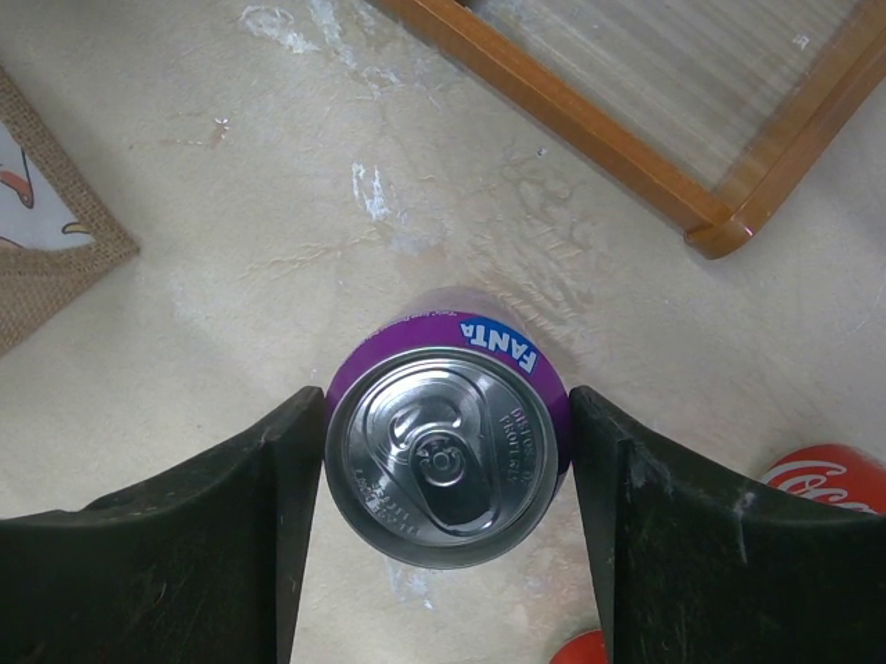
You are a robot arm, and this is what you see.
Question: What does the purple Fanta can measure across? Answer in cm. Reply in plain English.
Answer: 6.0 cm, roughly.

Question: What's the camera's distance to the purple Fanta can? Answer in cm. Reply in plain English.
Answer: Close to 12.2 cm.

